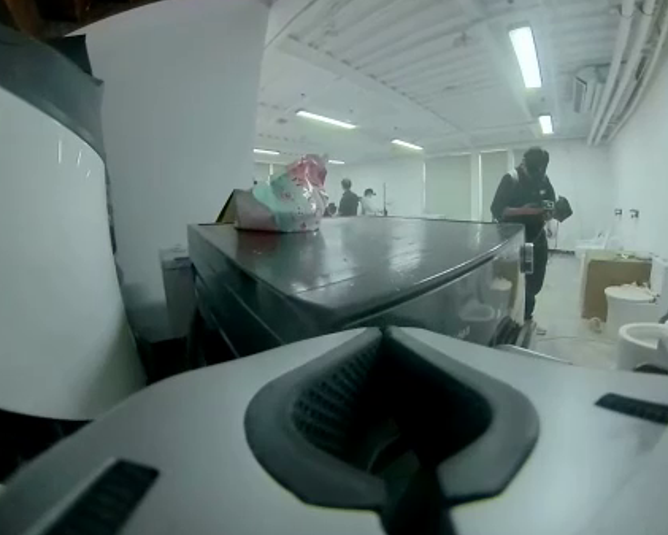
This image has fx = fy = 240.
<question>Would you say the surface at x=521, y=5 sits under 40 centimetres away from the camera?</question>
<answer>No</answer>
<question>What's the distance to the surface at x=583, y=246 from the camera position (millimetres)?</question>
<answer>2964 millimetres</answer>
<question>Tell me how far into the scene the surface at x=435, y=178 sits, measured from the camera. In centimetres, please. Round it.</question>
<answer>441 centimetres</answer>
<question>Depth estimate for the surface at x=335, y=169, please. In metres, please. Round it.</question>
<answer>4.84 metres</answer>
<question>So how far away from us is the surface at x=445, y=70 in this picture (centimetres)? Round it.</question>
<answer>216 centimetres</answer>
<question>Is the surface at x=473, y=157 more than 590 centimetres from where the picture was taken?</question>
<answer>No</answer>
